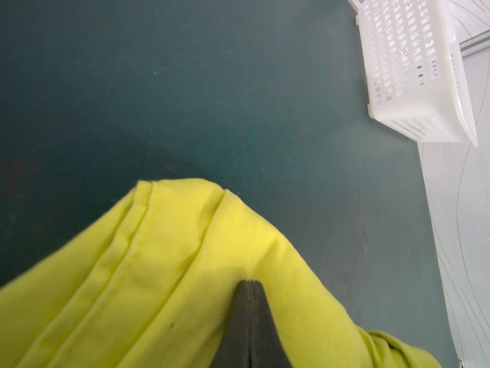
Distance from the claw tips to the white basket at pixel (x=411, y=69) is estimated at 338 mm.
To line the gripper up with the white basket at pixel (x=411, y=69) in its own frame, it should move 216 mm right and 86 mm up.
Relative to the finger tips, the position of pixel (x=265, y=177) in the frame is higher.
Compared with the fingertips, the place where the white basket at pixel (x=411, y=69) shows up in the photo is higher.
